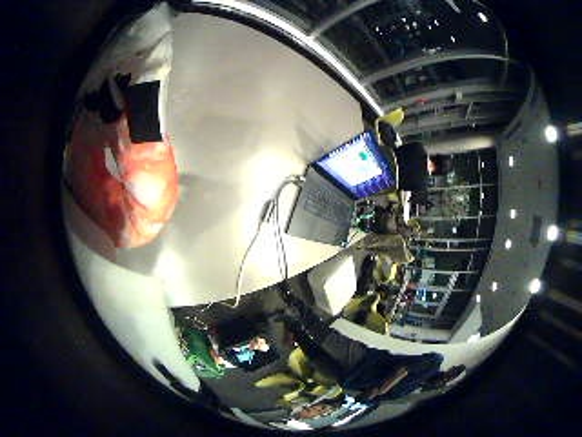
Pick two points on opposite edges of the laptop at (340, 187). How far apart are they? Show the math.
Real size ≈ 39.4 cm
Opposite edges: (300, 235), (378, 143)
Size in the image = sqrt((378 - 300)^2 + (235 - 143)^2) = 121 px
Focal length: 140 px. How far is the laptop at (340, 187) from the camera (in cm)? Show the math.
Depth = focal length * real size / size in the image = 140 * 39.4 / 121 = 45.6 cm
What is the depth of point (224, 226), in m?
0.290
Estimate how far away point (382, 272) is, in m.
2.342
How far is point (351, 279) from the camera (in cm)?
129.5
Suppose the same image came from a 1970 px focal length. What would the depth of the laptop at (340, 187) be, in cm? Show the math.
Depth = focal length * real size / size in the image = 1970 * 39.4 / 121 = 641.5 cm
